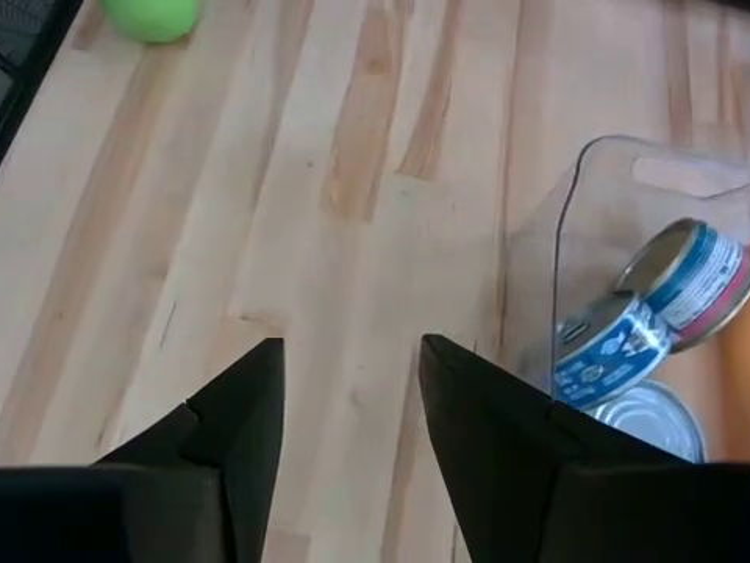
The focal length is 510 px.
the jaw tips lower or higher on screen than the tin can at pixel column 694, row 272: lower
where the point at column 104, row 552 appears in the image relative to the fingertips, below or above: below
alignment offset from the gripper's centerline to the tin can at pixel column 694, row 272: right by 21.8 centimetres and down by 4.7 centimetres
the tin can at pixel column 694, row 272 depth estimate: 30.2 centimetres
